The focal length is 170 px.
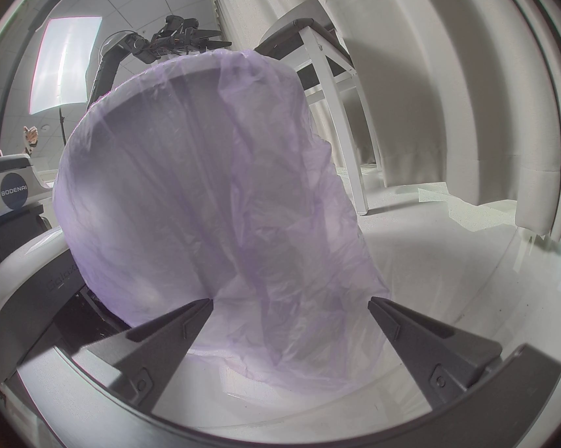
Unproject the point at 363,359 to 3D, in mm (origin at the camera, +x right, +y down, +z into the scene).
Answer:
(78, 131, 126)

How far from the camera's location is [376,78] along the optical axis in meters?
0.266

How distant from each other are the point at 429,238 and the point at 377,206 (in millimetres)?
166

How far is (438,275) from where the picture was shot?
15.7 centimetres

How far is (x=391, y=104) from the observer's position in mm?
280

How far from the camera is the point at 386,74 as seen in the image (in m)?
0.246

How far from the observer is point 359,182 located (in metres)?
0.333

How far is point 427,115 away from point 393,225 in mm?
258

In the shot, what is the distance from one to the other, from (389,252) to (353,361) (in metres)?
0.166

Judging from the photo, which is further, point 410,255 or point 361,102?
point 361,102

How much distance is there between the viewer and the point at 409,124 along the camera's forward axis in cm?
28.0

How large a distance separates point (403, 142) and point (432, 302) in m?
0.349

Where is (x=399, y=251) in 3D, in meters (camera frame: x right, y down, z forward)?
(0.180, 0.043, 0.222)

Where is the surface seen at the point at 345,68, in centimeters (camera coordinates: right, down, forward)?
(19.9, -48.7, 38.4)

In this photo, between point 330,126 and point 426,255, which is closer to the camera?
point 426,255

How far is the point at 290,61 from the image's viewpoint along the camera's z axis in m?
0.267

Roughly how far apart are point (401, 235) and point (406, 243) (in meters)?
0.024

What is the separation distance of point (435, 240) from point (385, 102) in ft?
1.028

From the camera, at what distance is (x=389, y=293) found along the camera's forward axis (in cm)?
17.6

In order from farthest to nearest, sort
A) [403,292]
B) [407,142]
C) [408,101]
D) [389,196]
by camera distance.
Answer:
[389,196] > [407,142] > [408,101] > [403,292]

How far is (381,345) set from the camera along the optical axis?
129 mm

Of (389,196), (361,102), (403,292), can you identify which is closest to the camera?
(403,292)

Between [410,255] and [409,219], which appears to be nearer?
[410,255]
